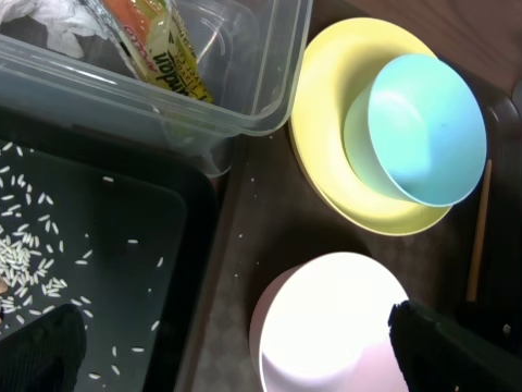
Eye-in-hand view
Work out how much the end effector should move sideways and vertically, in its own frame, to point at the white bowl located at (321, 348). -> 6.5 cm to the right / 14.6 cm down.
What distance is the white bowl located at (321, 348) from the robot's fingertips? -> 19.7 cm.
